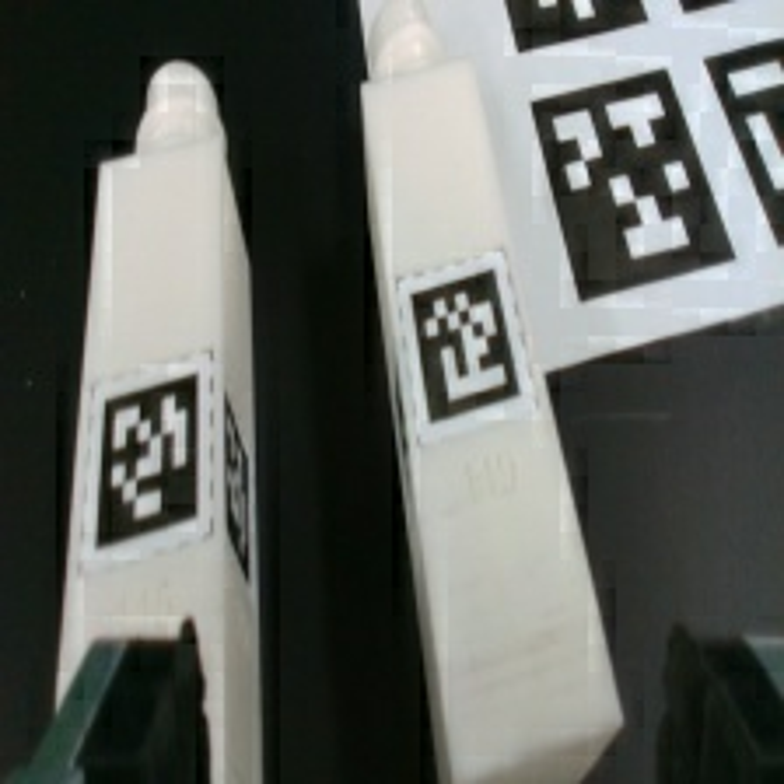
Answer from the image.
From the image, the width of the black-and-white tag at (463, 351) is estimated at 2.6 cm.
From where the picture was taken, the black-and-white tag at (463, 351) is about 12.0 cm away.
